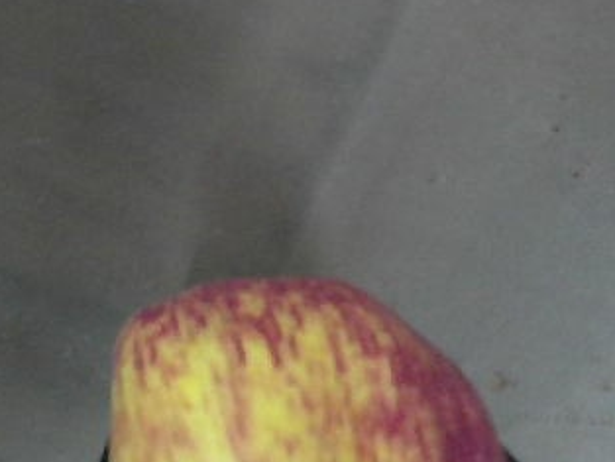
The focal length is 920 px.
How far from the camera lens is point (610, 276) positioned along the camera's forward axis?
177 millimetres

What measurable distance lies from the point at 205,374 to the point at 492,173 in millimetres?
73

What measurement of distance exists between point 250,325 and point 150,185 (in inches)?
1.87

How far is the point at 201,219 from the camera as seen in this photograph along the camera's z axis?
16.4 centimetres

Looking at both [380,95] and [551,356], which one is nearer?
[380,95]

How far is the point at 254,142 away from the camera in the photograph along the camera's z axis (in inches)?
6.26

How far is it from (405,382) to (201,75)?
0.06 m

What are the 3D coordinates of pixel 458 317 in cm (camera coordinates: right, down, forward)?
(2.8, 1.6, 17.7)

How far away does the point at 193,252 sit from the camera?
0.544 ft

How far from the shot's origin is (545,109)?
16.3 centimetres

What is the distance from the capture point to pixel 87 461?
0.591ft

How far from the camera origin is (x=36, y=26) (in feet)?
0.48

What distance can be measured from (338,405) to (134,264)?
0.06m

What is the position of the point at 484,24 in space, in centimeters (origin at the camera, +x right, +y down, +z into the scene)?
(3.0, -3.5, 15.6)

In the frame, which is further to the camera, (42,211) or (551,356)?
(551,356)

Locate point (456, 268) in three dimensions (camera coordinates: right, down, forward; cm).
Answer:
(2.7, 0.7, 17.3)

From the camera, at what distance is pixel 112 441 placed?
12.3 cm

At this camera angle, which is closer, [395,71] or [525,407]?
[395,71]

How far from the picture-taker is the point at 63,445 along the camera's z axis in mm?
178

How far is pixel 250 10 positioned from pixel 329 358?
0.06m

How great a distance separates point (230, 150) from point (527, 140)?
52 millimetres
